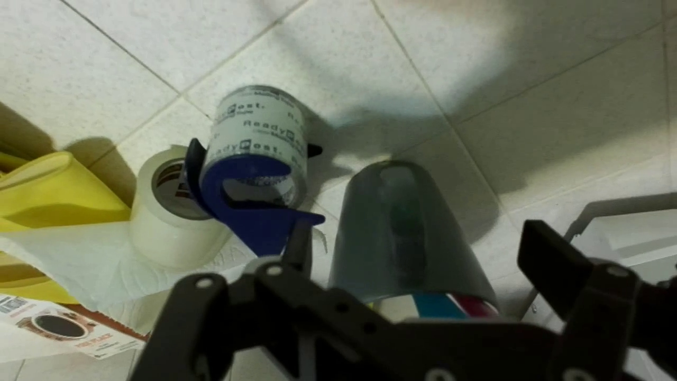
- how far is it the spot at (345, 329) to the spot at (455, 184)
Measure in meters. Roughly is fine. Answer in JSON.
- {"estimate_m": 0.21}
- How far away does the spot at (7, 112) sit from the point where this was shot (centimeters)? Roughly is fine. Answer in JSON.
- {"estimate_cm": 21}
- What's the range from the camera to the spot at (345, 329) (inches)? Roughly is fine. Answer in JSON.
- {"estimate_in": 3}
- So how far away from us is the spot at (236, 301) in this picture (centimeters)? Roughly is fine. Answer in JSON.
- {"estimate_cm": 11}
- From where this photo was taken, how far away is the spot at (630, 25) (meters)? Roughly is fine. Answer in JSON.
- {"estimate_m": 0.19}
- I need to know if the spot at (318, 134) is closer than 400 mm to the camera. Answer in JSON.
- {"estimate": true}
